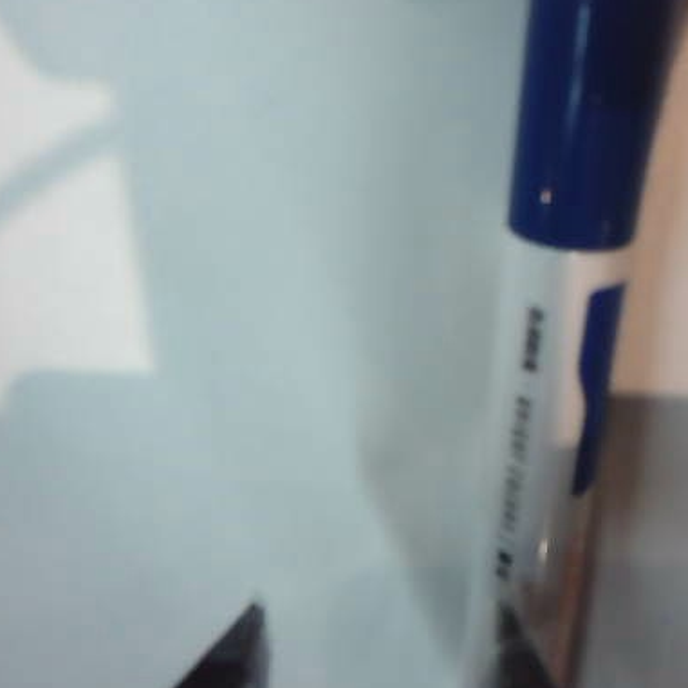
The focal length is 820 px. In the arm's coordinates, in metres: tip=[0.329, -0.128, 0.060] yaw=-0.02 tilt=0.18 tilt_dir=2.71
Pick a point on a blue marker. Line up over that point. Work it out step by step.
Blue marker: pixel (584, 253)
Where the gripper would land: (428, 486)
Offset right in the image ~ 0.019 m
Offset up in the image ~ 0.041 m
Image right, in the arm's axes = (cos(yaw), sin(yaw)) = (cos(-0.02), sin(-0.02)) = (1.000, -0.020)
Image up, in the arm's axes = (-sin(yaw), cos(yaw)) = (0.020, 1.000)
Move = offset right * image right + offset up * image up = 0.019 * (1.000, -0.020) + 0.041 * (0.020, 1.000) = (0.020, 0.041) m
Target = tip + move = (0.329, -0.128) + (0.020, 0.041) = (0.349, -0.087) m
Distance to move = sqrt(0.020**2 + 0.041**2) = 0.046 m
Lined up to begin with (within 0.02 m)? 0.046 >= 0.02, so no
